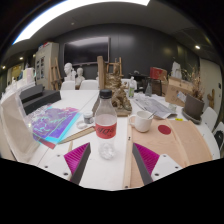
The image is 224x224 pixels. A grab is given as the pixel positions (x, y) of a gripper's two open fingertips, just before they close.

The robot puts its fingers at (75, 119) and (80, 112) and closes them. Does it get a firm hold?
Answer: No

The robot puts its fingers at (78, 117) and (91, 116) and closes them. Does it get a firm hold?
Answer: No

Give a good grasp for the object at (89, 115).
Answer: [[81, 118], [95, 116]]

